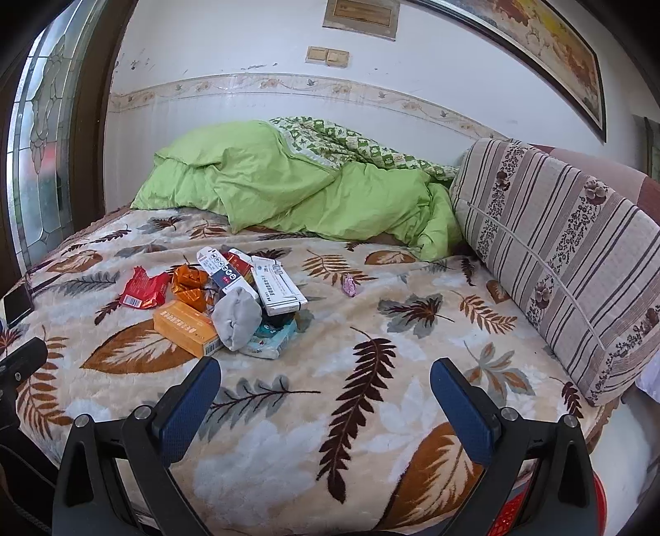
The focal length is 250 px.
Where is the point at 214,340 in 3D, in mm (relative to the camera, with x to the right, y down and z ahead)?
(-129, 65, 268)

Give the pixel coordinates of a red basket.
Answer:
(505, 519)

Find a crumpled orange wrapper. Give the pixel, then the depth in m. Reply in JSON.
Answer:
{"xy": [191, 285], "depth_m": 0.321}

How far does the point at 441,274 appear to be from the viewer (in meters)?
0.586

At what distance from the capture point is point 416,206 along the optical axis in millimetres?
758

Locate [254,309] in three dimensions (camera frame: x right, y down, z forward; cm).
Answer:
(-8.1, 2.9, 28.1)

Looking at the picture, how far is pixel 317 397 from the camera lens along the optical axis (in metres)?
0.248

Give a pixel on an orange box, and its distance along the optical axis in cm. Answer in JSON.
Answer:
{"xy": [187, 328], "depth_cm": 26.8}

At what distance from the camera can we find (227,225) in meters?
0.660

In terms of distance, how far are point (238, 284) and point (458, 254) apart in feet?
2.314

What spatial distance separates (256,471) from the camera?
16.8 centimetres

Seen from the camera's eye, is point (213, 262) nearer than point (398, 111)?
Yes

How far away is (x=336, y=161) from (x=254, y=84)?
0.552m

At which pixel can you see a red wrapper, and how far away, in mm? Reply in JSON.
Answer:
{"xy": [143, 287], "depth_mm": 346}

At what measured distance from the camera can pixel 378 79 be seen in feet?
2.615

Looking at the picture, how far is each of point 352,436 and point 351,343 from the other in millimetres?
143

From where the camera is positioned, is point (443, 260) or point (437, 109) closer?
point (443, 260)

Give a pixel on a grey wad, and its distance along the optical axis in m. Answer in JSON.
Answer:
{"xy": [238, 316], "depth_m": 0.262}

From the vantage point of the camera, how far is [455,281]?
1.866 ft

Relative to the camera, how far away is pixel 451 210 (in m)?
0.701

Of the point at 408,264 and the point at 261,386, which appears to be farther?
the point at 408,264

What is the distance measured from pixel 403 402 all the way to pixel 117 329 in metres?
0.380

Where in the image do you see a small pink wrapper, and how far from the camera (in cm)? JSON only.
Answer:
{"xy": [350, 285], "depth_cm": 46.6}
